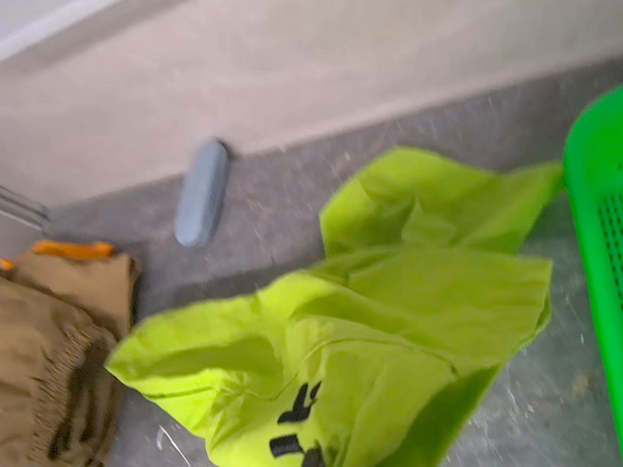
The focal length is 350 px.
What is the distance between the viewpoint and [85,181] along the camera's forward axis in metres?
0.685

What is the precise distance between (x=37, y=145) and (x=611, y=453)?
2.726 ft

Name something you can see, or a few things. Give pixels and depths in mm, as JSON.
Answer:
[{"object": "bright green perforated plastic basket", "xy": [603, 332], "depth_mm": 233}]

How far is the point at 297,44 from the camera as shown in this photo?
1.438ft

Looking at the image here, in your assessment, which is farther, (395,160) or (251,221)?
(251,221)

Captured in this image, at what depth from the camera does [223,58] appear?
0.458 m

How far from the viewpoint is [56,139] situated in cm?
59.0

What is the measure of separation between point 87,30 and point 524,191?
1.661ft

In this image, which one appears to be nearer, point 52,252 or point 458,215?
point 458,215

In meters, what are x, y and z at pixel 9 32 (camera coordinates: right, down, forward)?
(-0.242, -0.150, 0.312)

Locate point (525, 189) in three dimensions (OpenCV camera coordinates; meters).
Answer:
(0.218, -0.041, 0.352)

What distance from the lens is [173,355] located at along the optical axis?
0.419 meters

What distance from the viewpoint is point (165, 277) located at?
1.801ft

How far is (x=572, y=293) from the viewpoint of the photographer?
33.2 centimetres

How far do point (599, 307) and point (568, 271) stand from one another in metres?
0.116

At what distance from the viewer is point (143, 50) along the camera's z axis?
45.2cm

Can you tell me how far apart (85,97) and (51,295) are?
276 mm

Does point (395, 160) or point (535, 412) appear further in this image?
point (395, 160)
